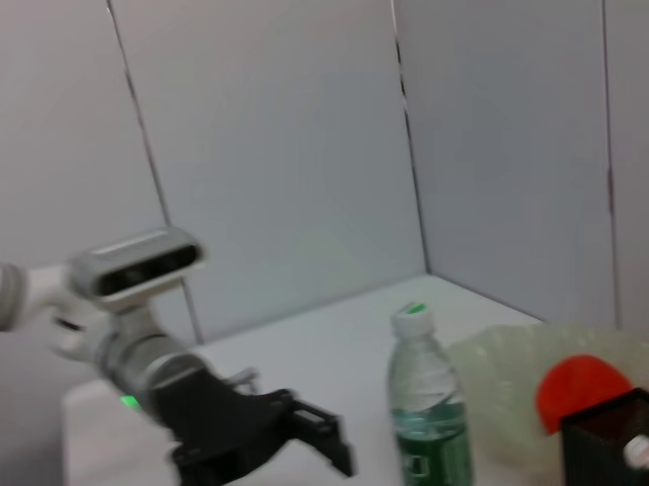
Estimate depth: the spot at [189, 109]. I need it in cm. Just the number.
85.8
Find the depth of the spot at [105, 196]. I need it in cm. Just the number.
84.2
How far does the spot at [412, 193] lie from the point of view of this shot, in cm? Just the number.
101.8
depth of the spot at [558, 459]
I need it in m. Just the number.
0.538
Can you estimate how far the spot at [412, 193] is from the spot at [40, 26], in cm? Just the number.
58.6
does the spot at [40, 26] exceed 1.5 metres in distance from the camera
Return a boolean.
false
